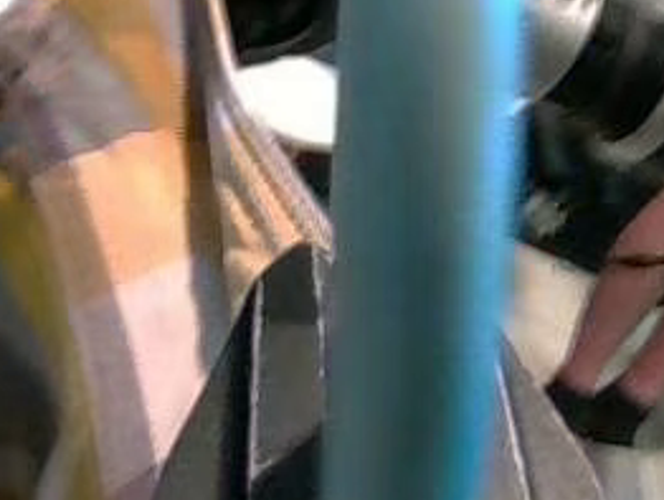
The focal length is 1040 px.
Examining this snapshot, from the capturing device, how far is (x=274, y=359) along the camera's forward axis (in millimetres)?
85

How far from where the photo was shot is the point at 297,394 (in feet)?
0.268

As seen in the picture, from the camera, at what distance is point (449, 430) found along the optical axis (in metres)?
0.059

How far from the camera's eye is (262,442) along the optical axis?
0.077 metres

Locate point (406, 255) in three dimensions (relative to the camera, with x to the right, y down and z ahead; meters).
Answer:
(0.004, 0.000, 0.056)

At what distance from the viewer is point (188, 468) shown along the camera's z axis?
0.079m

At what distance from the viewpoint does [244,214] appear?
0.127 m

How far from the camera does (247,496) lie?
7.4cm

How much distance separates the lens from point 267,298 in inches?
3.66

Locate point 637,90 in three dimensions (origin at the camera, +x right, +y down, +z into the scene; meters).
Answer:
(0.120, -0.064, 0.409)

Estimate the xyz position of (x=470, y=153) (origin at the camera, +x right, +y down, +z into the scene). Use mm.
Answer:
(7, -5, 55)

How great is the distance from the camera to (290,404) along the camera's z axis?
81mm
